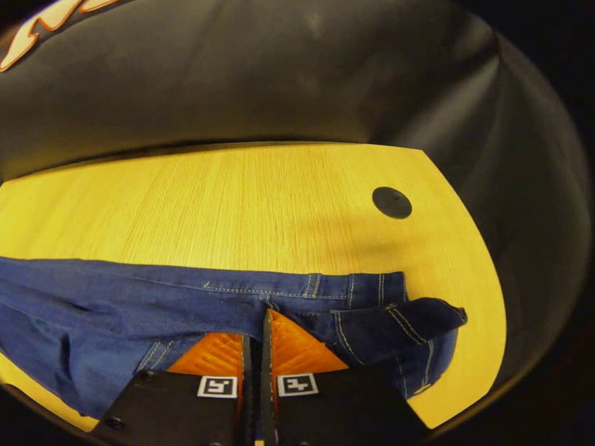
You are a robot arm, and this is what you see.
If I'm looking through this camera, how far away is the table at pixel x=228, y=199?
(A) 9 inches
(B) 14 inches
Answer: A
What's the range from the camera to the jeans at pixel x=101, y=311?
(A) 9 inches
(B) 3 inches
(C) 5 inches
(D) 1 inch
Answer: C
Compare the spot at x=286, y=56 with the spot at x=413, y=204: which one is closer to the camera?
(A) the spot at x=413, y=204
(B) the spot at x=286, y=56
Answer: B
